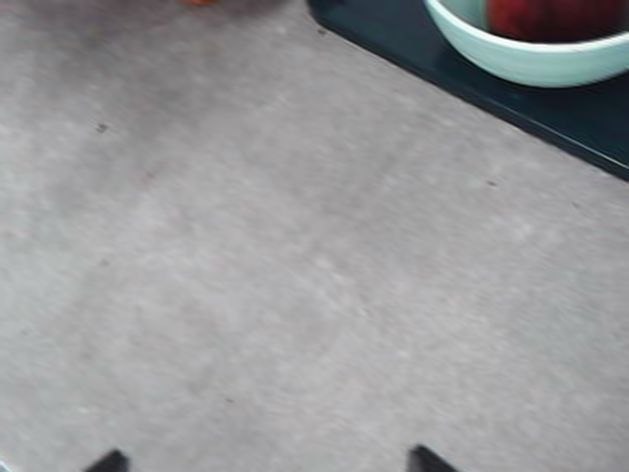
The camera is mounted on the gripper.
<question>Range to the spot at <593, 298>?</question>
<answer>298 millimeters.</answer>
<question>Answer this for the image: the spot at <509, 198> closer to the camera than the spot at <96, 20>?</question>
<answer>Yes.</answer>
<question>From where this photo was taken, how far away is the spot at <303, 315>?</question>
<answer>321 millimeters.</answer>
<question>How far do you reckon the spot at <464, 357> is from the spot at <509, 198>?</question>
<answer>71 millimeters.</answer>
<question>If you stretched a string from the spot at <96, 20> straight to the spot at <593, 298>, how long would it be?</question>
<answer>296 millimeters.</answer>
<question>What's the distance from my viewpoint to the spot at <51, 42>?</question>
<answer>423 millimeters.</answer>
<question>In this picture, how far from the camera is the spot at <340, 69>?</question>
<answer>371 millimeters.</answer>
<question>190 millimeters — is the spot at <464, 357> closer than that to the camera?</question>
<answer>No.</answer>
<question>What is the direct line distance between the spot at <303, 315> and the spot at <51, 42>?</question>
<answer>226 millimeters.</answer>
